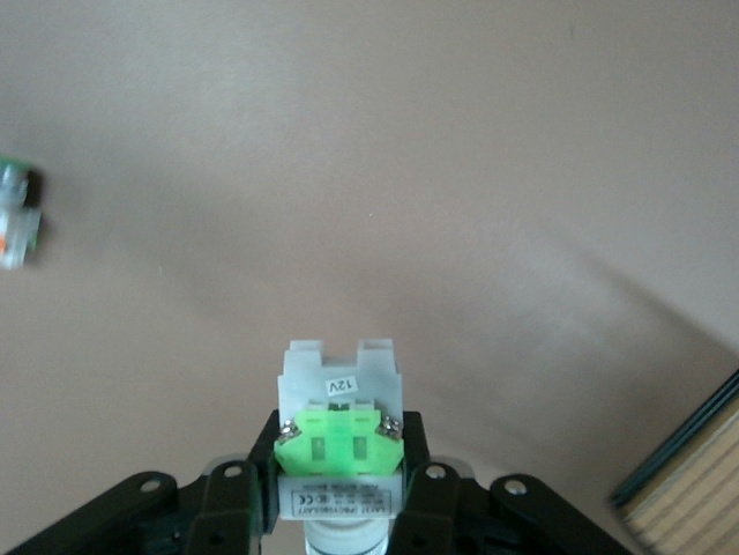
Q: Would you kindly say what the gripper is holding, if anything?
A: The gripper is holding a white and bright green electrical component.
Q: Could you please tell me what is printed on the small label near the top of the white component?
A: 12V, upside down
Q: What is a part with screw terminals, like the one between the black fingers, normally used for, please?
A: Connecting electrical wires
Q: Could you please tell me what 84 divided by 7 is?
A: 84 divided by 7 is 12.
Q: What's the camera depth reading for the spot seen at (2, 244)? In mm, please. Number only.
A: 270
